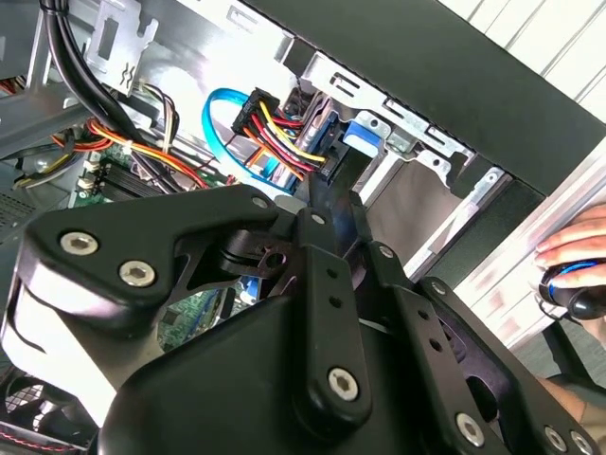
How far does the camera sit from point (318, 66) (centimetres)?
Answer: 15.0 centimetres
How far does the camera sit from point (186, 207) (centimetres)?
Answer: 9.4 centimetres
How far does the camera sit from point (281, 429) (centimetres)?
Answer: 5.9 centimetres
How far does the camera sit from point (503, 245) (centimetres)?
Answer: 38.2 centimetres
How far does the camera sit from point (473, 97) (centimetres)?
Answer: 14.8 centimetres
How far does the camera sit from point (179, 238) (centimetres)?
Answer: 8.3 centimetres
